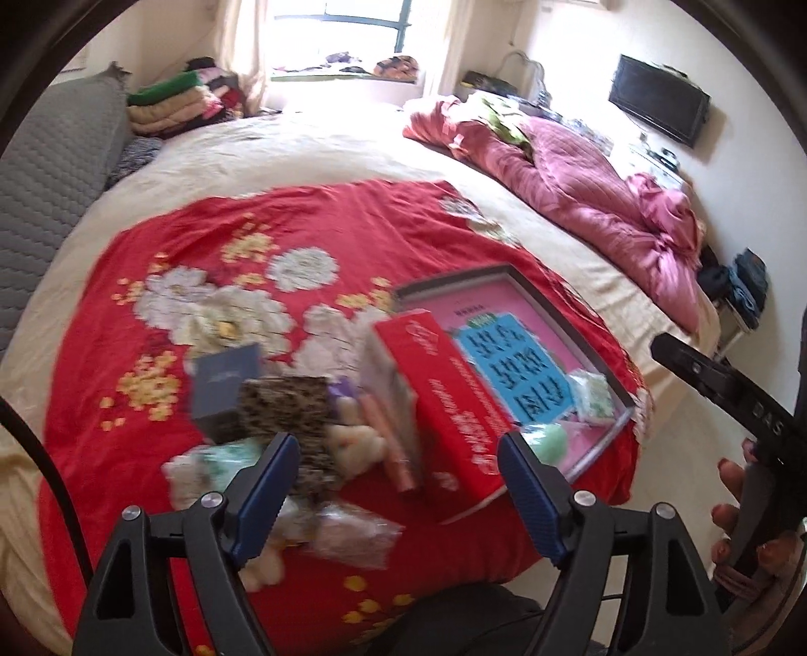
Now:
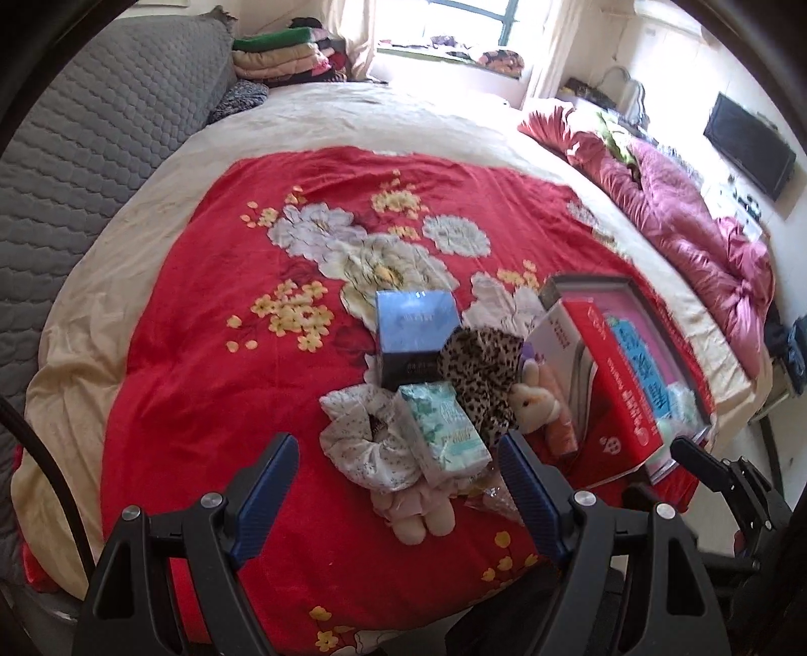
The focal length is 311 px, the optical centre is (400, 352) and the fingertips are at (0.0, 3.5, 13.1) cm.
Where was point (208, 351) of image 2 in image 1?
[91, 432]
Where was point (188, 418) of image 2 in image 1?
[85, 493]
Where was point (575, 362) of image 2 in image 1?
[393, 390]
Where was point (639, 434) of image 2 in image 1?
[481, 462]
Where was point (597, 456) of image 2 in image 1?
[441, 491]
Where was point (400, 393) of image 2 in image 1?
[200, 457]
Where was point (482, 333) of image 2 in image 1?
[269, 385]
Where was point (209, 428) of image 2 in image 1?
[98, 500]
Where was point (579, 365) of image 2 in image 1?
[398, 393]
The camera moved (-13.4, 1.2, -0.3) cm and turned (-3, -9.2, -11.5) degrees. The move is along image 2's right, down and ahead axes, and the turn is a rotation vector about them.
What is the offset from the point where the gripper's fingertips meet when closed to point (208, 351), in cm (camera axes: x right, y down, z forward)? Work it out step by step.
Match in image 1: (91, 432)
Lens distortion: too large to triangulate
Estimated depth ≈ 27.4 cm
Right of the camera ≈ -19.7 cm
Down from the camera ≈ -0.2 cm
From the fingertips = (right, down, depth) − fingertips = (-19.7, -0.2, 27.4) − (0.0, 3.5, 13.1) = (-19.7, -3.7, 14.3) cm
Between the fingers? no
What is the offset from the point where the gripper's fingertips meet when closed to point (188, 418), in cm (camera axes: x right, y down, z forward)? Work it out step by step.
Match in image 1: (85, 493)
Lens distortion: too large to triangulate
Estimated depth ≈ 23.5 cm
Right of the camera ≈ -19.7 cm
Down from the camera ≈ 6.1 cm
From the fingertips = (right, down, depth) − fingertips = (-19.7, 6.1, 23.5) − (0.0, 3.5, 13.1) = (-19.7, 2.6, 10.4) cm
Between the fingers? no
